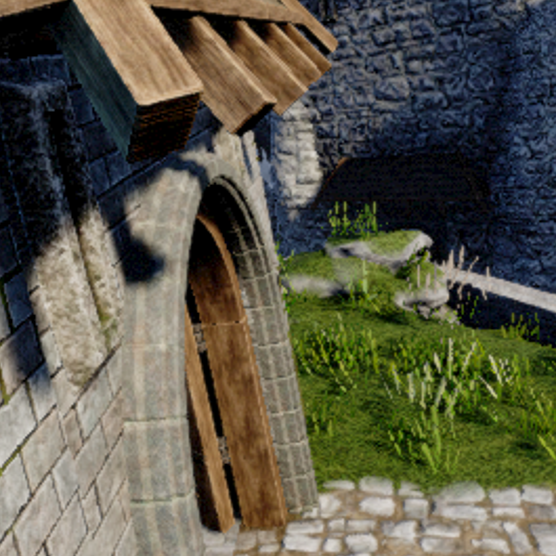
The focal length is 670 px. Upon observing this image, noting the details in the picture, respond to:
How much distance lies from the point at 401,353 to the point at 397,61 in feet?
47.5

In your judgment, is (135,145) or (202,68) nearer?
(135,145)

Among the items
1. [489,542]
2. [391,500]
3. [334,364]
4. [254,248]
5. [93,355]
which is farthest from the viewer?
[334,364]

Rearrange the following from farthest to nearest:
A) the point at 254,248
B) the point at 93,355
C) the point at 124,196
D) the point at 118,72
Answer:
the point at 254,248 > the point at 124,196 > the point at 93,355 > the point at 118,72

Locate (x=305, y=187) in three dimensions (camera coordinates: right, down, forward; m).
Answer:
(0.88, -3.48, 25.32)

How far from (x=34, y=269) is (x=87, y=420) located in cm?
75

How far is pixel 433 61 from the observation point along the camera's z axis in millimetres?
21204

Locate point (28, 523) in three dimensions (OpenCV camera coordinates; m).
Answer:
(-0.88, 0.84, 2.33)

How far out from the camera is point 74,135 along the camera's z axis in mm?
2791

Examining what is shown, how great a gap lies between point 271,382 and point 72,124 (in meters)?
4.39

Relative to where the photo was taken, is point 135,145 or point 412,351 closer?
point 135,145

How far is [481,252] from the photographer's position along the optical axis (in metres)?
22.8

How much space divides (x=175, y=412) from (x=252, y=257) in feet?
9.94

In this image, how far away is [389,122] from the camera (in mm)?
22845

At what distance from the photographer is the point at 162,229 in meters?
3.73

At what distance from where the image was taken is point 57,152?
2736 millimetres

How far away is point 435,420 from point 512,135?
47.6ft

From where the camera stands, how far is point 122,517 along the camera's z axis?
321cm

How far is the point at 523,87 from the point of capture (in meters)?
19.7

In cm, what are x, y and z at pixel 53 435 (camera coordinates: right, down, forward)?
(-87, 59, 255)

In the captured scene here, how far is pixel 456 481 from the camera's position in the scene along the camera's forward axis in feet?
24.5

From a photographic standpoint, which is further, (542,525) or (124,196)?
(542,525)

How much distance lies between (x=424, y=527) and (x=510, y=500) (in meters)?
0.90
